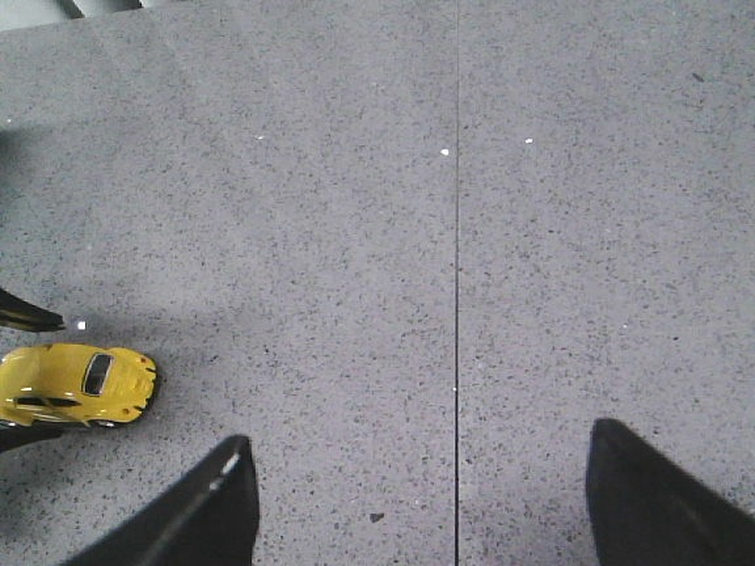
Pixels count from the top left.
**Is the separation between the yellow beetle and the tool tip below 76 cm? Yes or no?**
yes

